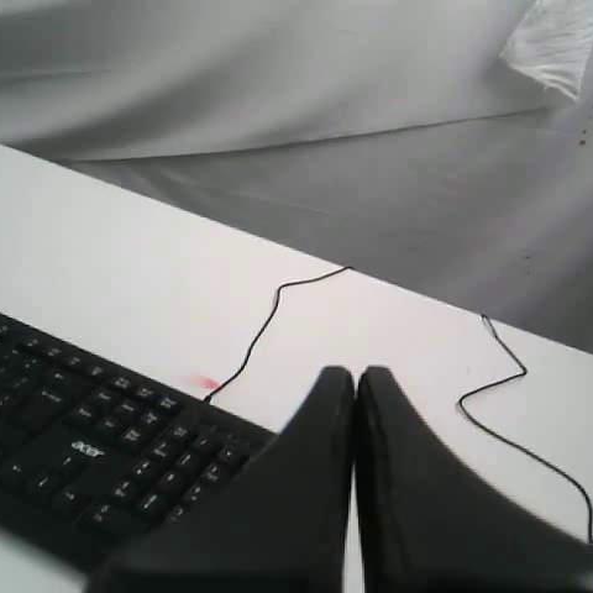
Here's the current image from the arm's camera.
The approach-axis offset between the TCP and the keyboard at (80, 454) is 8.8 in.
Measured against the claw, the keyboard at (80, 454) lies left.
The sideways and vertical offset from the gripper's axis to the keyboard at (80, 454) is 6.6 in to the left and 6.7 in down.
